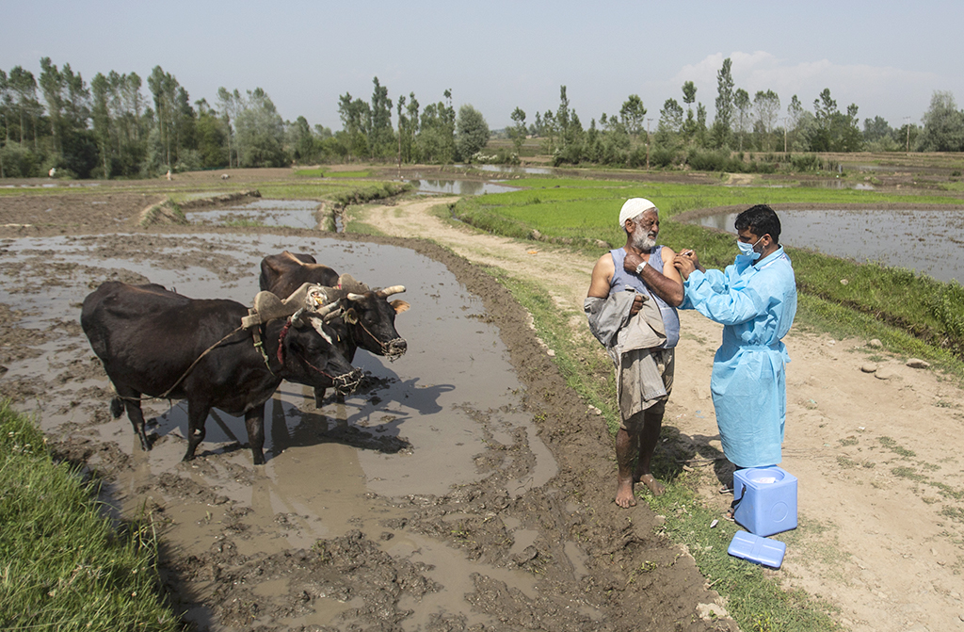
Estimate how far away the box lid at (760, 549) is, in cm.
361.7
